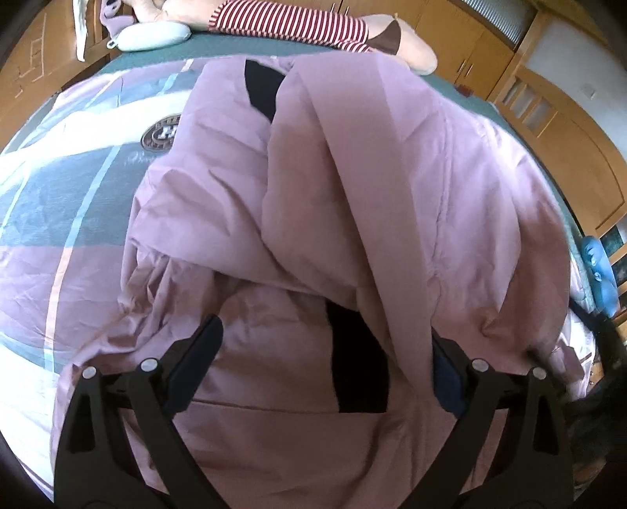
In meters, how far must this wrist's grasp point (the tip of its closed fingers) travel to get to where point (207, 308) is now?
0.07

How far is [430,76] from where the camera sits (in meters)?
0.84

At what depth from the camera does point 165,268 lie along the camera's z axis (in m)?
0.14

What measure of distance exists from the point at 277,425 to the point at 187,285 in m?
0.10

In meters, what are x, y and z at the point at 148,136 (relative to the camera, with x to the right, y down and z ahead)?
(-0.226, -0.155, 0.243)

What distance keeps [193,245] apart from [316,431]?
14.2cm

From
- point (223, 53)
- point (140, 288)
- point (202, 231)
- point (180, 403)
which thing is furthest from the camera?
point (223, 53)

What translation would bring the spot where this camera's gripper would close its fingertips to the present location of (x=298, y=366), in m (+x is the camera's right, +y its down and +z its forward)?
(-0.009, 0.037, 0.006)

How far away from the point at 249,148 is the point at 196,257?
0.306ft

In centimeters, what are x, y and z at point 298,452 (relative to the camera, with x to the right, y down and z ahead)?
(-0.8, 11.2, 9.8)

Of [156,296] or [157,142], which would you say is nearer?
[156,296]

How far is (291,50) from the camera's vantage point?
1.769ft

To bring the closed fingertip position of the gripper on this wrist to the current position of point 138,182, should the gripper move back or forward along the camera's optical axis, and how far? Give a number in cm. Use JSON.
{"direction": "forward", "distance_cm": 7.7}

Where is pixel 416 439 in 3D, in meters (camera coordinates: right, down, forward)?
(0.077, 0.143, 0.127)

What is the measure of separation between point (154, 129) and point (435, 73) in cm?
138.5

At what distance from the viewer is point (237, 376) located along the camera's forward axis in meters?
0.12

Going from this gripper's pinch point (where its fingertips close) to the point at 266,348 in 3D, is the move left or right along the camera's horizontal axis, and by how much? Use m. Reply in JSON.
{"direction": "left", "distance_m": 0.029}

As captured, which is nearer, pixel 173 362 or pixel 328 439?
pixel 173 362

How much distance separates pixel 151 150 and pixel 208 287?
222 mm

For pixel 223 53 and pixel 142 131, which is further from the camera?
pixel 223 53

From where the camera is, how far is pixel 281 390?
4.74 inches

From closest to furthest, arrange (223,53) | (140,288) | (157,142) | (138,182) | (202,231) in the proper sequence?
(140,288) < (202,231) < (138,182) < (157,142) < (223,53)

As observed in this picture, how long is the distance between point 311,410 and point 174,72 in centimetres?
61.0

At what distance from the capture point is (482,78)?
0.89m

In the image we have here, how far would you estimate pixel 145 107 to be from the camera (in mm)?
267

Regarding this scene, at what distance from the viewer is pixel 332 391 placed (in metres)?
0.13

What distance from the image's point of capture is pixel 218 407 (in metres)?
0.10
